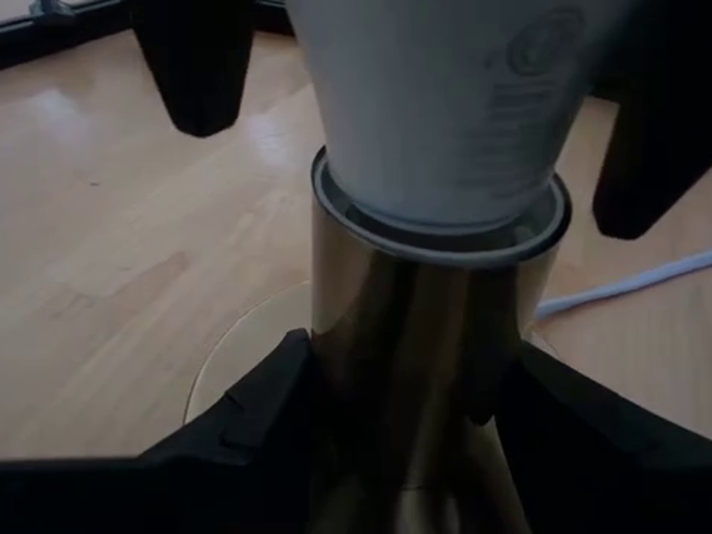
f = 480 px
depth reading for point x=246, y=312 ... 15 centimetres
camera range to the brass socket @ x=419, y=341 ... 7 centimetres
the white lightbulb @ x=439, y=103 depth ... 5 centimetres
